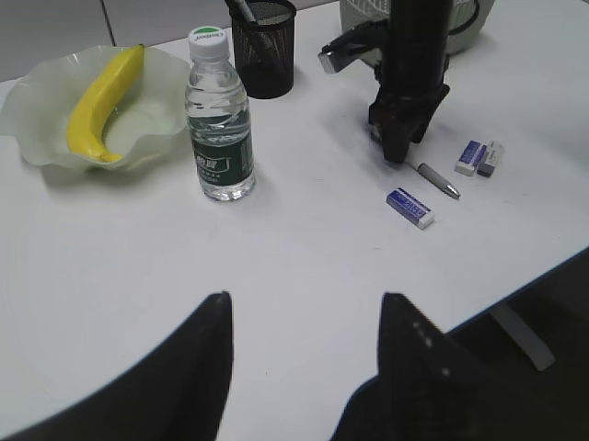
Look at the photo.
The distance from the camera to the surface at 337,372 is 35.9 cm.
The depth of the surface at 564,405 is 106.3 cm.
The extra depth of the surface at 413,263 over the surface at 76,351 is 6.3 cm.
